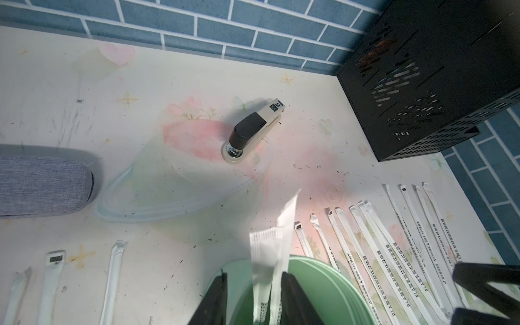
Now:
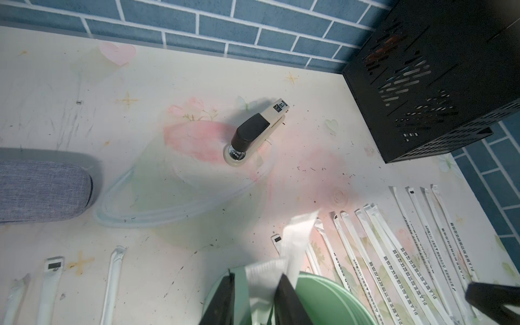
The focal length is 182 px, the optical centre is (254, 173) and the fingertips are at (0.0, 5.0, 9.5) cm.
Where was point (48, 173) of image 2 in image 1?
[50, 168]
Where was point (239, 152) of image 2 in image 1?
[237, 150]
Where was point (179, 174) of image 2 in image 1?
[178, 171]
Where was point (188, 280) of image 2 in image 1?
[187, 273]
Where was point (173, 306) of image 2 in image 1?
[172, 298]
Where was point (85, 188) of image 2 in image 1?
[86, 183]
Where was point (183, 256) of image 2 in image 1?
[182, 250]
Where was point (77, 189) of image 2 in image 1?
[78, 184]
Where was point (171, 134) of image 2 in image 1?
[170, 132]
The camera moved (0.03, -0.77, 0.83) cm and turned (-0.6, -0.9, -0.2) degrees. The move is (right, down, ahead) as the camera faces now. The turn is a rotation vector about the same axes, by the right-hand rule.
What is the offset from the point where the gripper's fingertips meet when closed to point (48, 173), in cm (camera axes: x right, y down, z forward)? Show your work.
In image 1: (50, 168)
Lens distortion: small
With the camera's turn undone = (50, 168) rotated by (0.6, 0.9, 0.2) degrees = (56, 165)
Shift in x = 56 - 48 = 8 px, too small to triangulate
Depth ≈ 19.0 cm
Right of the camera = (x - centre x) · depth / focal length = (48 - 254) · 19.0 / 182 = -21.5 cm
Down from the camera = (y - centre y) · depth / focal length = (173 - 173) · 19.0 / 182 = 0.0 cm
From the fingertips = (right, down, depth) - fingertips = (-21.5, 0.0, 19.0) - (0.0, 5.0, 9.5) = (-21.5, -5.0, 9.5) cm
Would closing now pinch that exact spot? no
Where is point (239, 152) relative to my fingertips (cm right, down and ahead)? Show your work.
In image 1: (237, 150)
Lens distortion: small
With the camera's turn undone = (237, 150) rotated by (0.6, 0.9, 0.2) degrees = (240, 148)
Shift in y = 148 - 152 = -4 px, too small to triangulate
Depth ≈ 29.1 cm
Right of the camera ≈ -2.3 cm
Down from the camera ≈ -3.1 cm
From the fingertips = (right, down, depth) - fingertips = (-2.3, -3.1, 29.1) - (0.0, 5.0, 9.5) = (-2.3, -8.1, 19.6) cm
Would closing now pinch that exact spot? no
